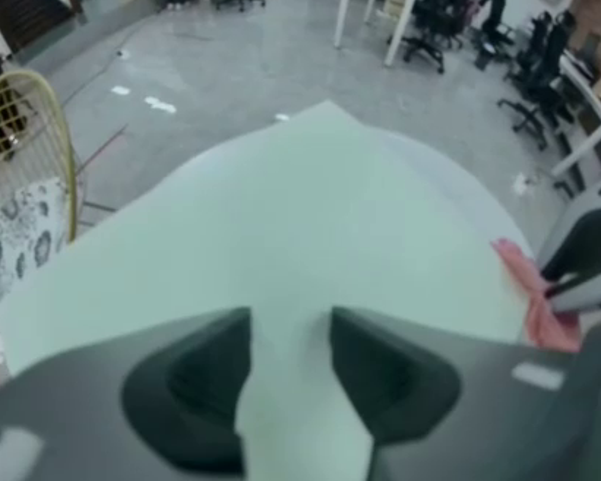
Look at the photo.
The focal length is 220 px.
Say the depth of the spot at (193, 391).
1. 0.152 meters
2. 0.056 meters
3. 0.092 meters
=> 2.
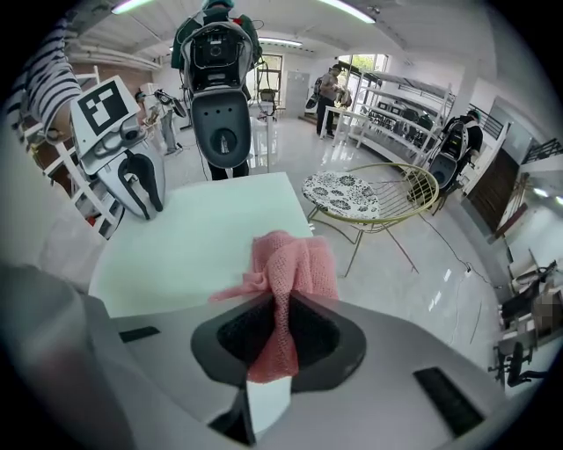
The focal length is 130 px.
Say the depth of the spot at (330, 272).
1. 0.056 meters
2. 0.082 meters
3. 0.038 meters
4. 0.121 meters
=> 4.
